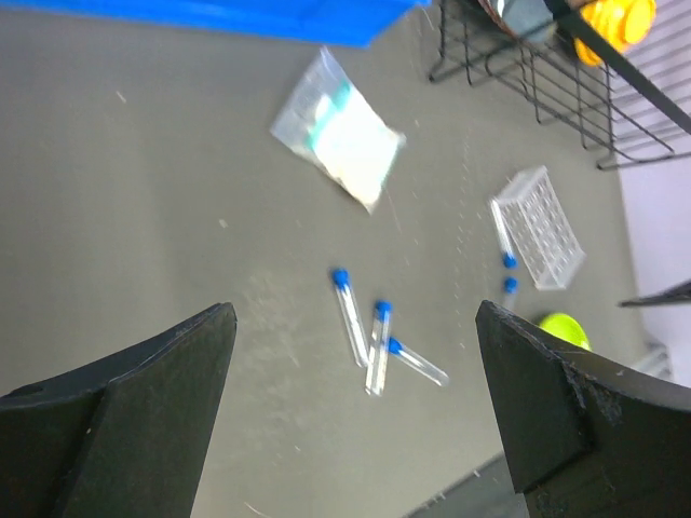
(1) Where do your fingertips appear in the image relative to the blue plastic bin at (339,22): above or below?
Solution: below
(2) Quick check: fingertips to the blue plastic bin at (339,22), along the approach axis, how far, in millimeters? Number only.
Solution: 299
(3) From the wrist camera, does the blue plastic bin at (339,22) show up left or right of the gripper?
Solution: left
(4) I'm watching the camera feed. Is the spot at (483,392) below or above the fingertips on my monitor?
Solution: below
